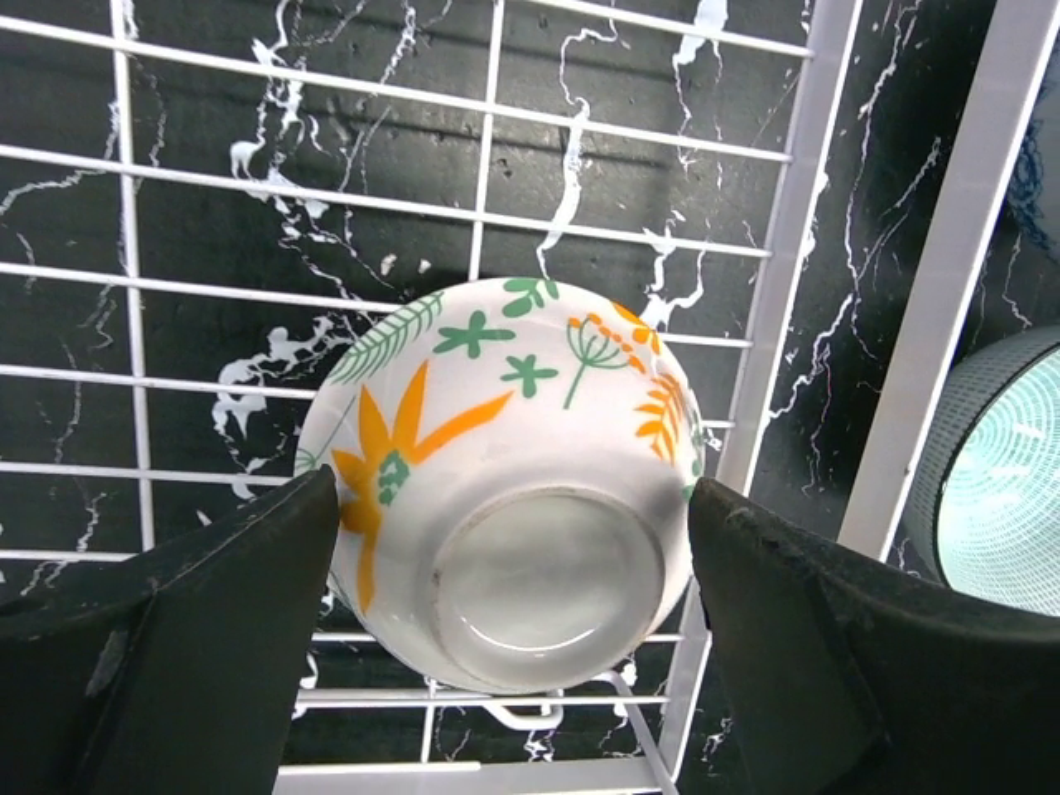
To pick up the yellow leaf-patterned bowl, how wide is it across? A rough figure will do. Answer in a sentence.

To fit around the yellow leaf-patterned bowl, the fingers should spread 9 cm.

